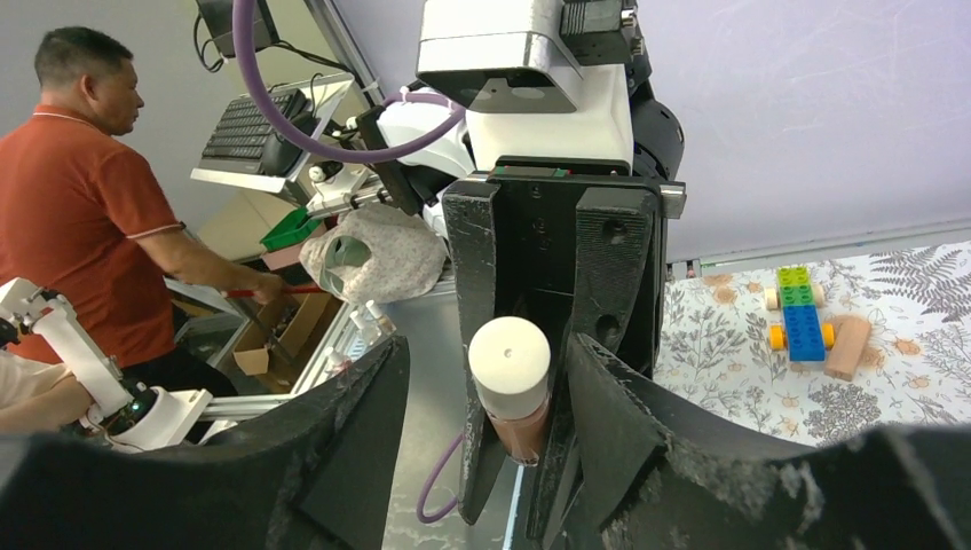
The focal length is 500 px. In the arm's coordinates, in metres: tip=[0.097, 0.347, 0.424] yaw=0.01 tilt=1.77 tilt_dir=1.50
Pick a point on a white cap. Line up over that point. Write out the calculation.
White cap: pixel (507, 346)
Spot straight below the gripper: (487, 341)
Error right in the picture ≈ 0.007 m
Error up in the picture ≈ -0.006 m
Picture right, in the arm's axes = (cos(yaw), sin(yaw)) = (cos(0.01), sin(0.01)) = (1.000, 0.010)
Picture up, in the arm's axes = (-sin(yaw), cos(yaw)) = (-0.010, 1.000)
Move = error right × picture right + error up × picture up = 0.007 × (1.000, 0.010) + (-0.006) × (-0.010, 1.000) = (0.007, -0.006) m
New position = tip + move = (0.097, 0.347) + (0.007, -0.006) = (0.104, 0.341) m
Length of the move = √(0.007² + (-0.006)²) = 0.009 m
Lined up before the move (within 0.02 m)? 0.009 < 0.02, so yes
